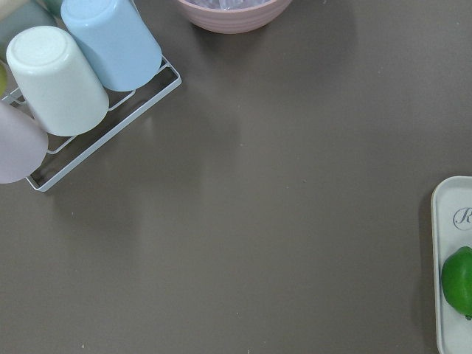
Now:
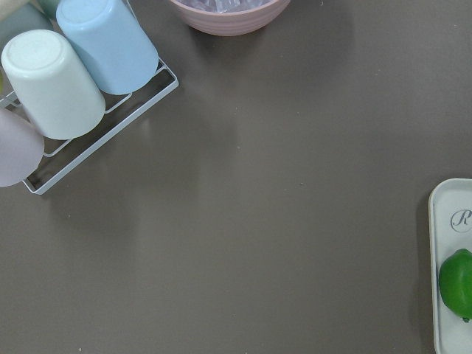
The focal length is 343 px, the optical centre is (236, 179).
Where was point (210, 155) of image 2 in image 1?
[213, 153]
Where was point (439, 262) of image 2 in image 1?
[442, 260]
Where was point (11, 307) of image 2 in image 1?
[14, 304]
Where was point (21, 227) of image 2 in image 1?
[24, 224]
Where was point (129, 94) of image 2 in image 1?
[132, 91]
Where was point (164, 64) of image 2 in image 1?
[167, 62]
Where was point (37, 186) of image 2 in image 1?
[41, 183]
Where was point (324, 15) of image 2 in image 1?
[326, 14]
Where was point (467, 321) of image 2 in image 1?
[470, 318]
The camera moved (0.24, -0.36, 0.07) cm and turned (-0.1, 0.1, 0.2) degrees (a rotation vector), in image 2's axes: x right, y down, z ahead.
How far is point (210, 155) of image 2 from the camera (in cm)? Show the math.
In image 1: (213, 153)
Lens distortion: small
Corrected for the turn = (213, 153) rotated by (0.1, -0.1, -0.2) degrees = (212, 152)
Disparity in y = 152 − 155 = -3 px, too small to triangulate
Depth ≈ 43.4 cm
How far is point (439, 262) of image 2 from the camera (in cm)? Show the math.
In image 1: (442, 260)
Lens distortion: small
Corrected for the turn = (442, 260) rotated by (0.1, -0.1, -0.2) degrees = (441, 259)
Disparity in y = 259 − 262 = -3 px, too small to triangulate
Depth ≈ 40.2 cm
